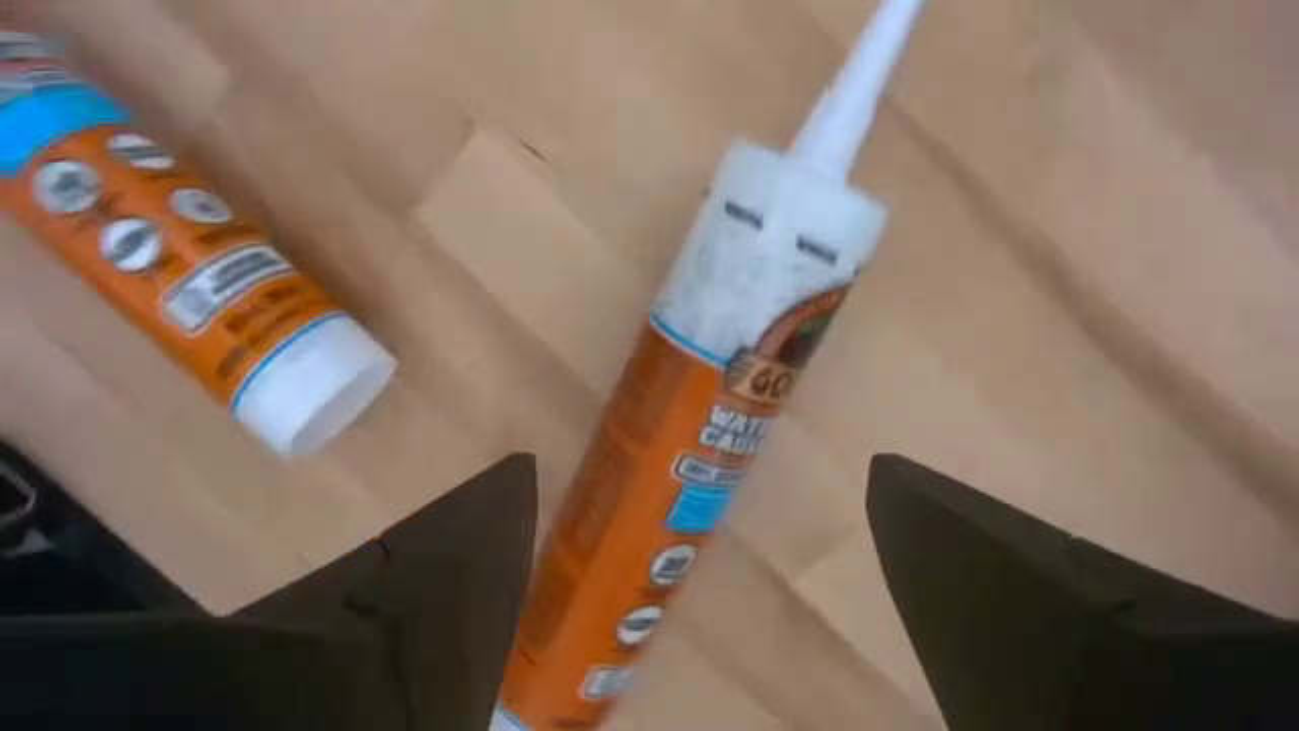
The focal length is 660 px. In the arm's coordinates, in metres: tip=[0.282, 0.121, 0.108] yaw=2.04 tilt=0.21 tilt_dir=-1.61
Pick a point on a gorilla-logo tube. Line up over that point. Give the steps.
Gorilla-logo tube: pixel (711, 435)
Where the gripper would land: (733, 370)
Offset right in the picture ~ -0.005 m
Offset up in the picture ~ -0.020 m
Picture right, in the arm's axes = (cos(yaw), sin(yaw)) = (cos(2.04), sin(2.04)) = (-0.452, 0.892)
Picture up, in the arm's axes = (-sin(yaw), cos(yaw)) = (-0.892, -0.452)
Move = offset right * picture right + offset up * picture up = -0.005 * (-0.452, 0.892) + (-0.020) * (-0.892, -0.452) = (0.020, 0.005) m
Goal = tip + move = (0.282, 0.121) + (0.020, 0.005) = (0.302, 0.126) m
Distance to move = sqrt(0.020**2 + 0.005**2) = 0.021 m
Already lined up (within 0.02 m)? 0.021 >= 0.02, so no
